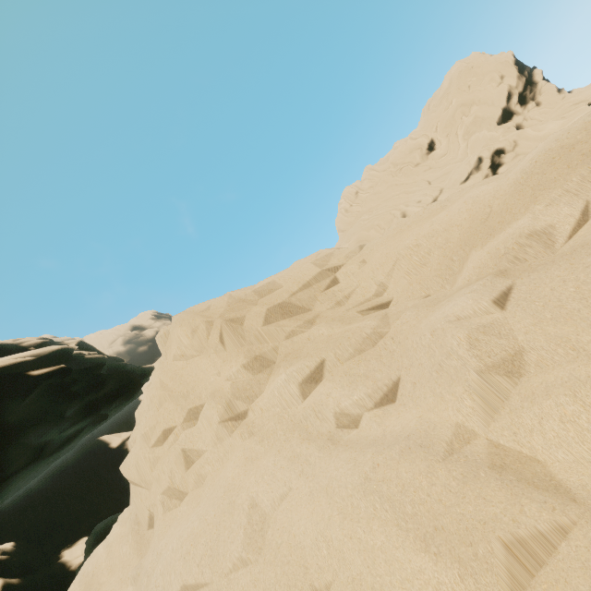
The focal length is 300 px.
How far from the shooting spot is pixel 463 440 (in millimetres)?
1493

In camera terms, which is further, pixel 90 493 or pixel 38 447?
pixel 90 493

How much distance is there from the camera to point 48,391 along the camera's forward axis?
1103 cm

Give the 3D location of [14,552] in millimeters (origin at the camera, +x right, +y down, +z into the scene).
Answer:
(-29796, 27252, 31312)

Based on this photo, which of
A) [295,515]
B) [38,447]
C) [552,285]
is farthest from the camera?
[38,447]

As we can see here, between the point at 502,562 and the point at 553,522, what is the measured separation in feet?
0.80

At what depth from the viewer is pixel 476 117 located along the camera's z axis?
3738cm

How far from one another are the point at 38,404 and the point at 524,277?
14.8 m

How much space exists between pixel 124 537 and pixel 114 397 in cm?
1164

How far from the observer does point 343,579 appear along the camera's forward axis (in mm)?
1405

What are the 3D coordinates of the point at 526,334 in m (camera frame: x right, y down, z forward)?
(1.17, 0.20, 1.50)

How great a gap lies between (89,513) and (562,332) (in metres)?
55.2

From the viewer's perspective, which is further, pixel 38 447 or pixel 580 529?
pixel 38 447

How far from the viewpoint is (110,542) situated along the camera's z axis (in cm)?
371

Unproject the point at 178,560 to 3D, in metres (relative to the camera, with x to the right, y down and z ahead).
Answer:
(-0.78, 1.78, 1.98)

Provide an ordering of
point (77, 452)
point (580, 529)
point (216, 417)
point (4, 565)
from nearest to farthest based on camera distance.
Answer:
point (580, 529), point (216, 417), point (4, 565), point (77, 452)

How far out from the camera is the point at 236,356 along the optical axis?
320cm

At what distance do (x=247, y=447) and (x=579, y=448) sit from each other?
208 centimetres

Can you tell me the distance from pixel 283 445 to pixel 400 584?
1.09 m

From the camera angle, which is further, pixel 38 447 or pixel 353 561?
pixel 38 447

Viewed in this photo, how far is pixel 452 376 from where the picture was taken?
5.47ft

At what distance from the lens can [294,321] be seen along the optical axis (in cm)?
318

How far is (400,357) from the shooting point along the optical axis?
2.10m
